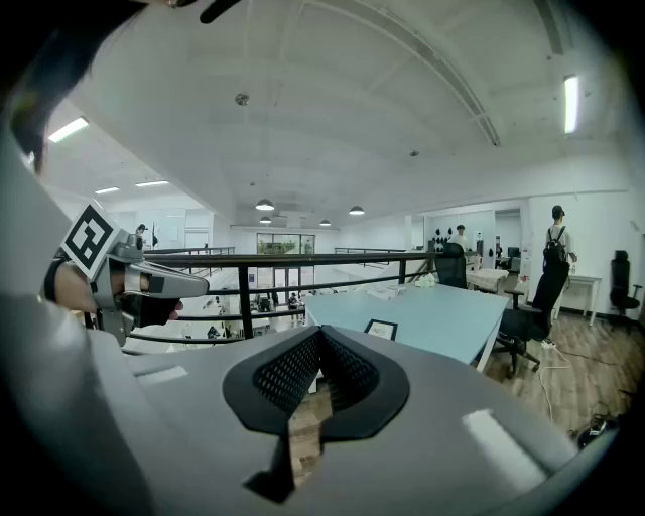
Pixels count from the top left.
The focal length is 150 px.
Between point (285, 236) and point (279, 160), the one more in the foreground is point (279, 160).
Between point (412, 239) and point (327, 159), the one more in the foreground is point (327, 159).
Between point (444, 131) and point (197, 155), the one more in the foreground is point (444, 131).
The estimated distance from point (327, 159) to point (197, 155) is 3.22 m.
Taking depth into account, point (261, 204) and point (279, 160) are 1.27 m apart.
